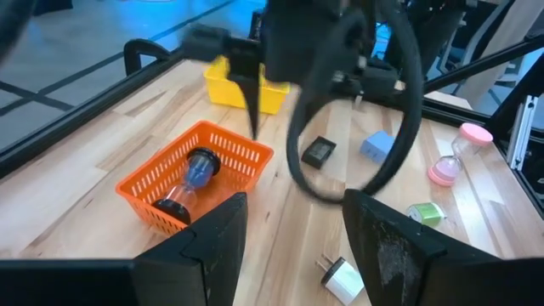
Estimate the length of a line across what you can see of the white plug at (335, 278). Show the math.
True size ≈ 3.2 cm
Edges: (327, 288), (349, 265)
Size in pixels = √((349 − 327)² + (288 − 265)²) = 32 px
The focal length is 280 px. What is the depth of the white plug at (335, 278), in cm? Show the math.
Depth = focal length × true size ÷ size in pixels = 280 × 3.2 ÷ 32 = 28.0 cm
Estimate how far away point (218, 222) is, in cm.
7.6
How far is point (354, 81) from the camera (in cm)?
22.4
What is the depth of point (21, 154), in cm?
33.5
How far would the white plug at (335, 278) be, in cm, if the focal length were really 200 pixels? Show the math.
Depth = focal length × true size ÷ size in pixels = 200 × 3.2 ÷ 32 = 20.0 cm
